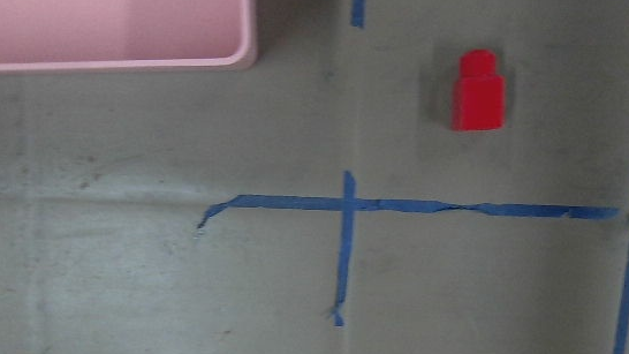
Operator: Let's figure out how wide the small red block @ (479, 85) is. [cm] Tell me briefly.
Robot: The width of the small red block @ (479, 85) is 3.5 centimetres.
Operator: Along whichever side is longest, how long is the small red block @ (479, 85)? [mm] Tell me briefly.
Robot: The estimated length of the small red block @ (479, 85) is 58 millimetres.
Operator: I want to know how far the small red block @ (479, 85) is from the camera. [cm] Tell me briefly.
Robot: Relative to the camera, the small red block @ (479, 85) sits at a depth of 37.8 centimetres.
